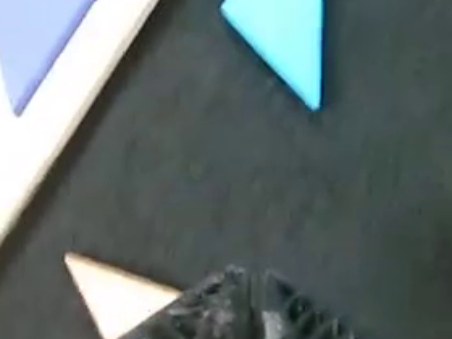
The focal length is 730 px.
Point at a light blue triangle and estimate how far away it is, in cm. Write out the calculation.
Location: (291, 5)
Opposite edges: (220, 8), (325, 11)
Span in the image = √((325 - 220)² + (11 - 8)²) = 105 px
Actual span ≈ 2.6 cm
Depth = focal length · actual span / span in the image = 730 · 2.6 / 105 = 18.1 cm
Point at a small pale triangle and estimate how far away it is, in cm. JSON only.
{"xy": [120, 296], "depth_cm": 18.4}
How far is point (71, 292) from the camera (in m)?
0.19
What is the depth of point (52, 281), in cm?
18.5
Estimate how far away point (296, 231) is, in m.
0.19
